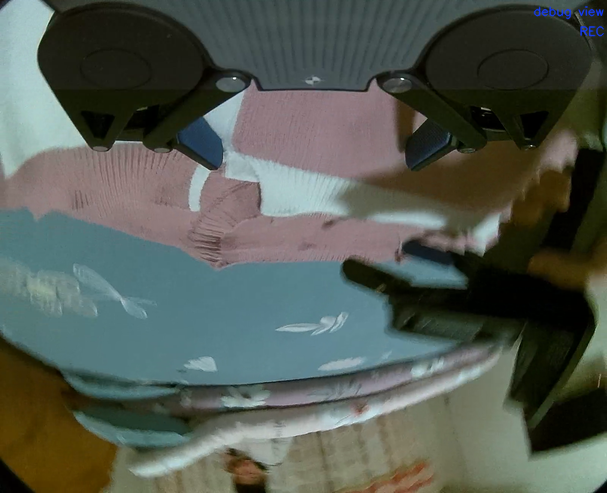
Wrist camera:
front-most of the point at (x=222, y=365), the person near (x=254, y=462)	the point at (x=222, y=365)
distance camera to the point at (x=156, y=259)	22 centimetres
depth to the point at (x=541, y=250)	13 centimetres
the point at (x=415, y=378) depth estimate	105 centimetres
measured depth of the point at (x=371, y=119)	13 centimetres
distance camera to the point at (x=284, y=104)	12 centimetres
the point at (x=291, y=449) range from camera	180 centimetres
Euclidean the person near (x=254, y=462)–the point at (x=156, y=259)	154 centimetres
